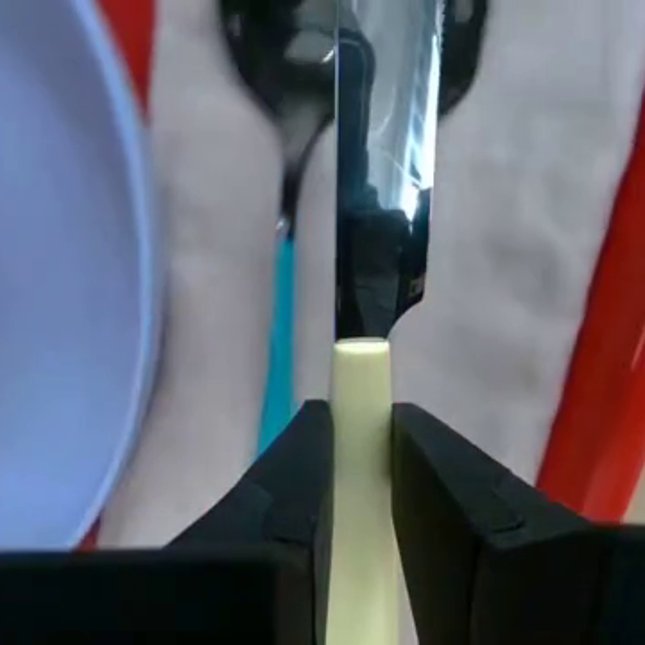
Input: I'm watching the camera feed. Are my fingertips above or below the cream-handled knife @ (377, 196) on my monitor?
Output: Below
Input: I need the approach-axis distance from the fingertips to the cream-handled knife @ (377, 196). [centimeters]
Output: 1.0 centimetres
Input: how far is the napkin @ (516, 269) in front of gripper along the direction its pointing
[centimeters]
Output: 4.1 centimetres
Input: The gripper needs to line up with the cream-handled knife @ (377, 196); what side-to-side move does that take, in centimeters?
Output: Right 0.4 centimetres
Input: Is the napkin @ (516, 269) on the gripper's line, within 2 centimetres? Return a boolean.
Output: False
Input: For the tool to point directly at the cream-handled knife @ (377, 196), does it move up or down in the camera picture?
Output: Up
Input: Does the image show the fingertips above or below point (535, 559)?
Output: Above
